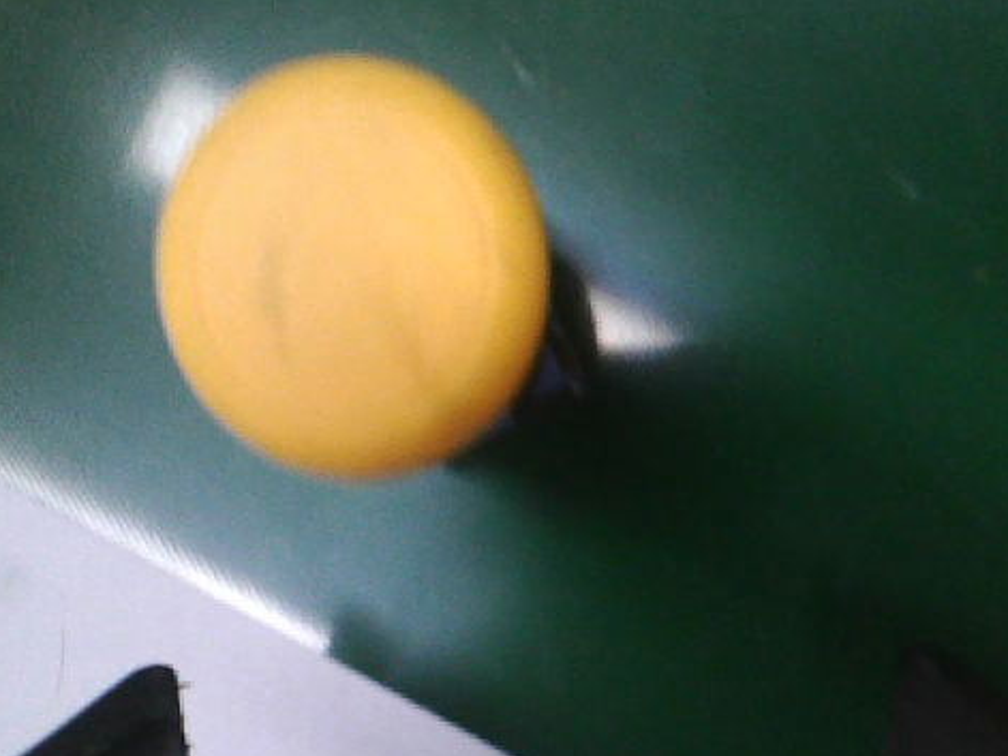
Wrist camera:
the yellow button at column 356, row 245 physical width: 3.8 centimeters.
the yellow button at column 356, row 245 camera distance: 9.7 centimeters.
